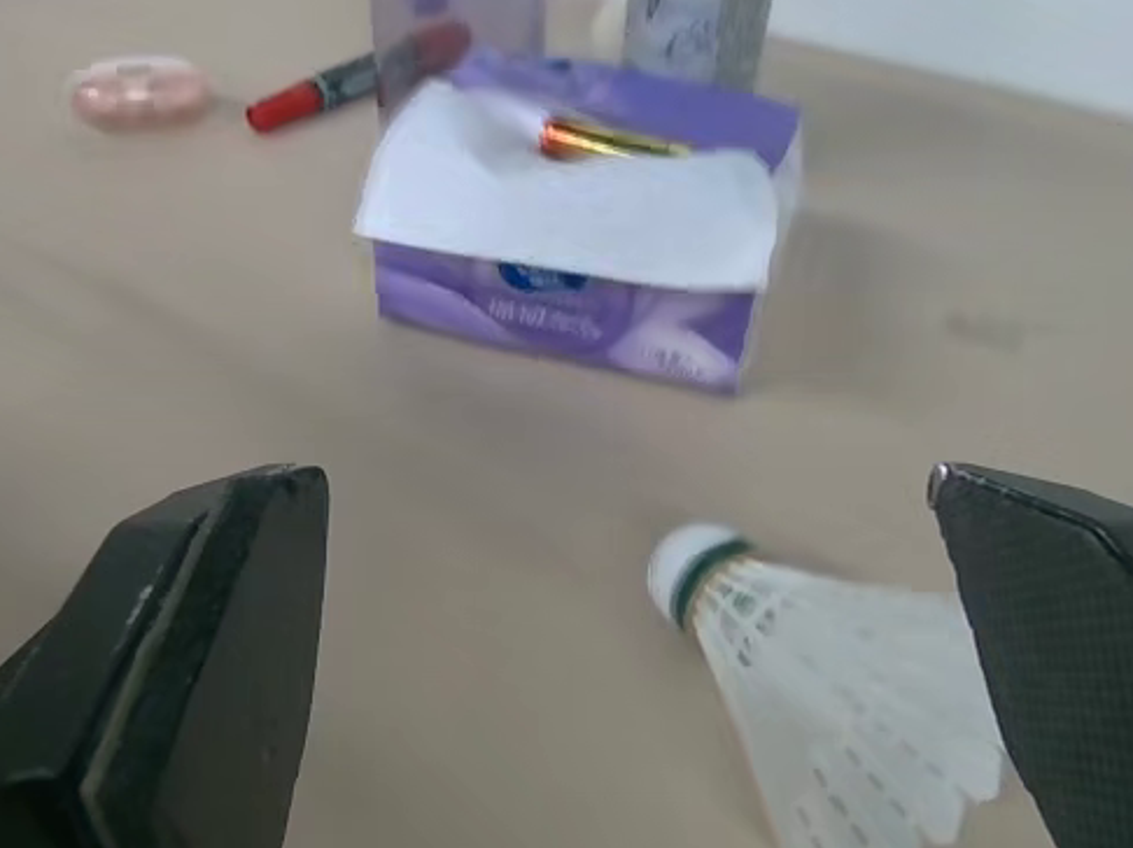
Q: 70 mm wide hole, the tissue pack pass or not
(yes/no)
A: No
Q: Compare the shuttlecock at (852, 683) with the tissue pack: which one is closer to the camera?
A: shuttlecock
